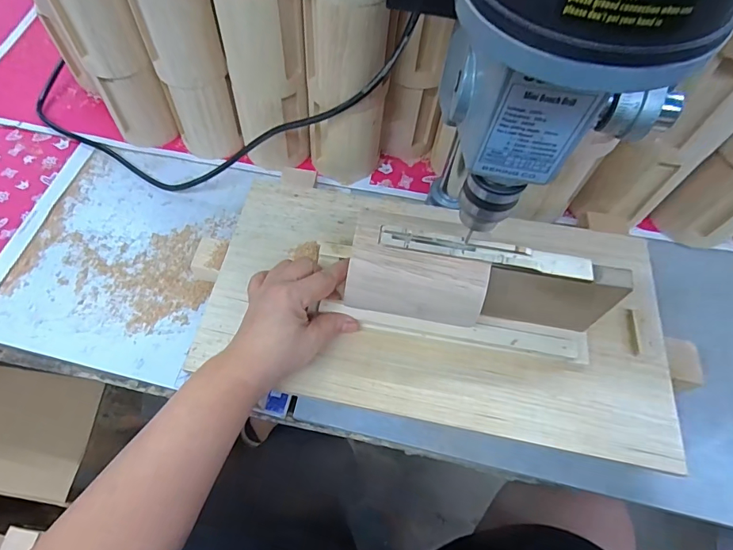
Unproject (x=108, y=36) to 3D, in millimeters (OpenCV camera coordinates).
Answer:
(-244, -225, 393)

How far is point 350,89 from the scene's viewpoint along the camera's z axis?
398 mm

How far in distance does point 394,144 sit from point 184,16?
25.3 cm

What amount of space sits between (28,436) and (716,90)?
2.591 feet

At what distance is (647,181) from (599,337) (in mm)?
154

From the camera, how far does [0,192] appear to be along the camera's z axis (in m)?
0.46

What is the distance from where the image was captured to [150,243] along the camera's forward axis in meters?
0.45

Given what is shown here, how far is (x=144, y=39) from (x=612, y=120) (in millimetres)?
404

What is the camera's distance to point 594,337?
39.2 centimetres

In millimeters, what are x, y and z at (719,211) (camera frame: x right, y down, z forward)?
(324, -59, 451)

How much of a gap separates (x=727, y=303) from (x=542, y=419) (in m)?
0.24

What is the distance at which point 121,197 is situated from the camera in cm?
47.4

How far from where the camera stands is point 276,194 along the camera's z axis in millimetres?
452

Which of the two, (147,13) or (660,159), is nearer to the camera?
(147,13)

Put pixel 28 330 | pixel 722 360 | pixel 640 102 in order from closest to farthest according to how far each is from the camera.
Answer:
pixel 640 102, pixel 28 330, pixel 722 360

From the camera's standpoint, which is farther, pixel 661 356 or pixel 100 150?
pixel 100 150

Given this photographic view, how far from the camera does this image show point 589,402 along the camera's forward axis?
367 mm

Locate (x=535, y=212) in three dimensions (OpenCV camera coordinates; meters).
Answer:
(0.167, -0.063, 0.469)

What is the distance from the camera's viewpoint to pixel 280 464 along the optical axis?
1.493 ft

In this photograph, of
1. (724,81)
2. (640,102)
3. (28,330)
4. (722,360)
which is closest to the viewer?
(640,102)

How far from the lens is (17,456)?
0.52 meters

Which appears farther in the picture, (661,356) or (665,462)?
(661,356)

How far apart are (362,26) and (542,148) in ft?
0.69
